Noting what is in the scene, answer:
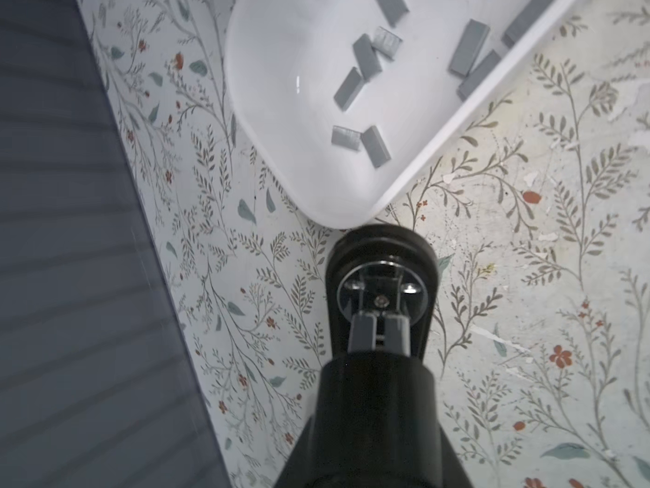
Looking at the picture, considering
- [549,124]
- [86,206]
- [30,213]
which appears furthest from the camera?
[86,206]

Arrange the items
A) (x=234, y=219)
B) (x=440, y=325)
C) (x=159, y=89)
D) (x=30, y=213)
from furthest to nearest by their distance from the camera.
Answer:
1. (x=30, y=213)
2. (x=159, y=89)
3. (x=234, y=219)
4. (x=440, y=325)

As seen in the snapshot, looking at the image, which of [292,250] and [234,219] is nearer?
[292,250]

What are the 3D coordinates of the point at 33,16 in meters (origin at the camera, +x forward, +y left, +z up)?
(0.485, 0.381, 0.282)

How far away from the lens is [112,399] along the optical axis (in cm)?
45.2

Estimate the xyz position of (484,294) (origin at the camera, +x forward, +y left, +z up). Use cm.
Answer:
(21.2, -11.6, -3.4)

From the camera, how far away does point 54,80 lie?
0.486 metres

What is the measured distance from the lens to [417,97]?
215 millimetres

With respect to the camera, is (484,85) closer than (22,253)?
Yes

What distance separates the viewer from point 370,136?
24.0cm

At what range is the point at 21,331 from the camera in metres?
0.408

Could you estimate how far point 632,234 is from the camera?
0.155 meters

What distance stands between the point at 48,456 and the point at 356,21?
53.4cm

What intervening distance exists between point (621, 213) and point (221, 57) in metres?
0.359

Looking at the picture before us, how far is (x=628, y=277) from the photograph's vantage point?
15.9 cm

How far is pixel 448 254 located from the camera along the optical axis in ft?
0.732

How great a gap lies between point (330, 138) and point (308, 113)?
0.090 ft

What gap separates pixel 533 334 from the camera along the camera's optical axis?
0.641ft

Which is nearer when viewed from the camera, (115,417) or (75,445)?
(75,445)

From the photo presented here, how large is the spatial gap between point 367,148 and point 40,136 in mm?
452

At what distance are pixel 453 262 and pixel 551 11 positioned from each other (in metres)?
0.147

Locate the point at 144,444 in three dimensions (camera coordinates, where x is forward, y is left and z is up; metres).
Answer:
(0.465, 0.244, -0.259)

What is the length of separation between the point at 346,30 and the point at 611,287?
0.803 ft
